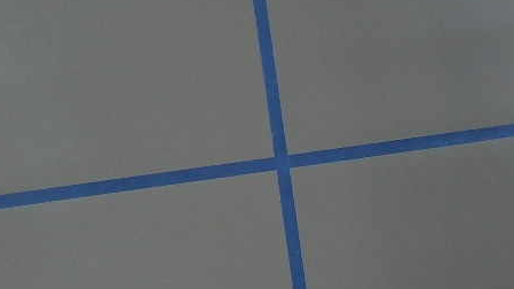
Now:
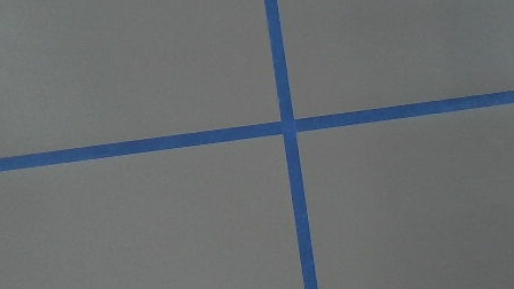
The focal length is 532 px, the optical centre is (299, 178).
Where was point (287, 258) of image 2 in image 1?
out of view
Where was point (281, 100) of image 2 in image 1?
[274, 135]
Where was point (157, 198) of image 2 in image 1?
[149, 236]
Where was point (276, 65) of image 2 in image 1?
[269, 101]
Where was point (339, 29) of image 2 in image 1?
[332, 63]
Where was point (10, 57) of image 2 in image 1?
[0, 93]
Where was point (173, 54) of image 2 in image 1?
[165, 89]
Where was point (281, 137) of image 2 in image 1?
[274, 172]
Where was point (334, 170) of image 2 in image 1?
[328, 206]
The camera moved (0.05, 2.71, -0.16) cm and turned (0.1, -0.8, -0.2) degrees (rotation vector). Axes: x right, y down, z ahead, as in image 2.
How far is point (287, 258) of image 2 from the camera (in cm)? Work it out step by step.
In image 1: out of view, so can't triangulate
Depth by eye ≈ 39.1 cm
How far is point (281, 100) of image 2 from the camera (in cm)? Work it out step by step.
In image 1: (274, 135)
Lens distortion: small
Without the rotation = (274, 135) rotated by (-0.1, 0.8, 0.2) degrees = (282, 136)
Parallax in y = 136 − 100 = 36 px
Pixels from centre = 136 − 178 = -42 px
Depth = (focal length × move down − pixels from centre × move ahead) ÷ parallax = (532 × 2.71 − (-42) × (-0.16)) ÷ 36 = (1441.72 − 6.72) ÷ 36 = 1435 ÷ 36 = 39.9 cm
